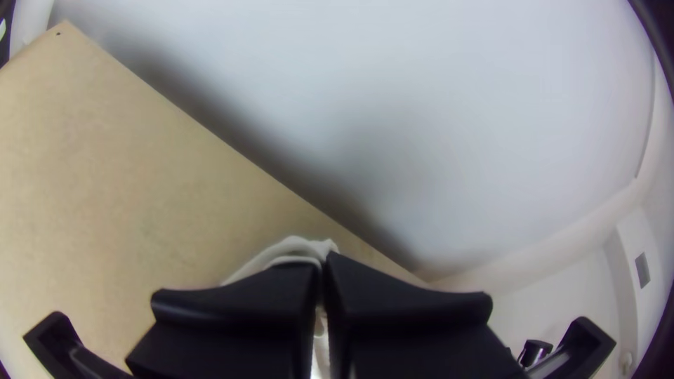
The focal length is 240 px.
Kindly provide the distance between the spot at (453, 224) and the spot at (405, 230). (Unit: cm)
Answer: ~15.9 centimetres.
the depth at the spot at (405, 230), in cm?
Answer: ~72.6 centimetres.
What's the distance to the spot at (238, 178) from the camera position, in cm?
Answer: ~25.9 centimetres.
Report the depth value at the spot at (253, 194). (Unit: cm)
Answer: ~26.7 centimetres.
Guess how far the spot at (453, 224) is from the lens. (Unit: cm)
Answer: ~68.0 centimetres.
what is distance of the spot at (186, 102) to the camera
(Unit: cm)
Answer: ~43.1 centimetres.
Now find how far the spot at (186, 102) is from the spot at (253, 194). (Unit: cm)
Answer: ~33.0 centimetres.
Which of the spot at (142, 235) or the spot at (484, 191) is the shorter distance from the camera?
Answer: The spot at (142, 235).
